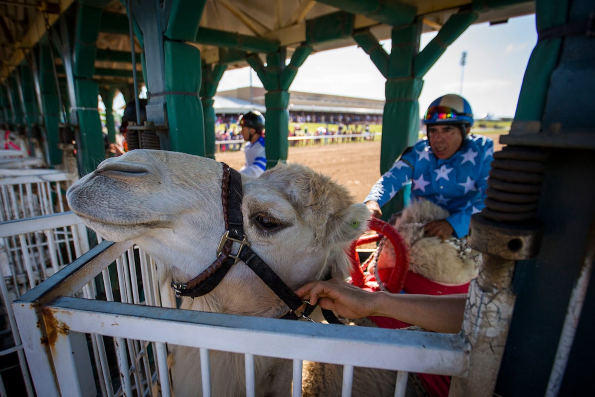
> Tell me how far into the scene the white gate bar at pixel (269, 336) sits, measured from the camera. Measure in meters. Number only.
0.569
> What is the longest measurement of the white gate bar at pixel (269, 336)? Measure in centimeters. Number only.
71.3
